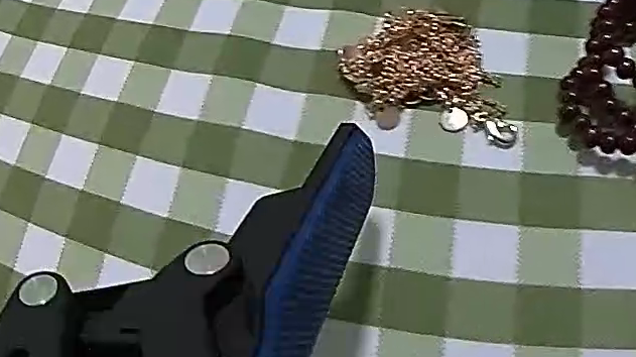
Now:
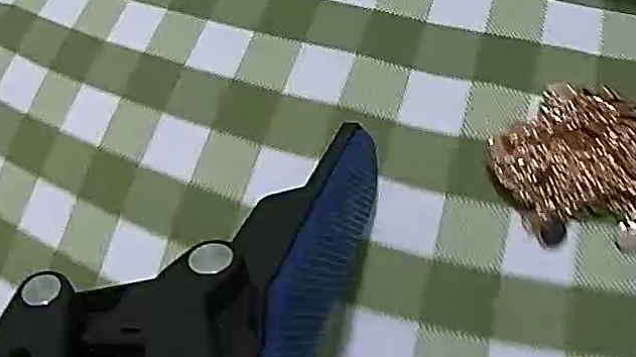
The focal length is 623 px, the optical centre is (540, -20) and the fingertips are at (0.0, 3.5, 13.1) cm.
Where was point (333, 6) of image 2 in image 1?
out of view
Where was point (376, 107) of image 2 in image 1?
[257, 34]
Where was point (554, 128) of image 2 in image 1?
[391, 37]
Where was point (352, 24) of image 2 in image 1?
out of view
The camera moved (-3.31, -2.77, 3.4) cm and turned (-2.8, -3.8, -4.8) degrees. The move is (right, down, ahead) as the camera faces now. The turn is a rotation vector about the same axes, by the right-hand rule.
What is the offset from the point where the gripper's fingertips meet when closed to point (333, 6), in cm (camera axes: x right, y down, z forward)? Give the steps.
Match in image 1: out of view, so can't triangulate
Depth: about 15.2 cm
Right of the camera: about -5.3 cm
Down from the camera: about 0.7 cm
From the fingertips = (right, down, depth) - fingertips = (-5.3, 0.7, 15.2) - (0.0, 3.5, 13.1) = (-5.3, -2.8, 2.1) cm
Is that point where the fingertips would close? no
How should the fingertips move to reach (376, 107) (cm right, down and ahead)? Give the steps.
Match in image 1: (257, 34)
Lens distortion: significant, but it mostly cancels in the depth
With the camera's turn undone = (257, 34) rotated by (2.8, 3.8, 4.8) degrees = (304, -19)
Shift in y = -19 - 107 = -126 px
Pixels from centre = -19 - (-20) = 1 px
Depth = (focal length * move down - pixels from centre * move ahead) / shift = (623 * (-2.77) - 1 * 3.4) / (-126) = (-1725.71 - 3.4) / (-126) = -1729.11 / (-126) = 13.7 cm
Right of the camera: about -3.8 cm
Down from the camera: about 2.9 cm
From the fingertips = (right, down, depth) - fingertips = (-3.8, 2.9, 13.7) - (0.0, 3.5, 13.1) = (-3.8, -0.6, 0.6) cm
Is that point where the fingertips would close? maybe
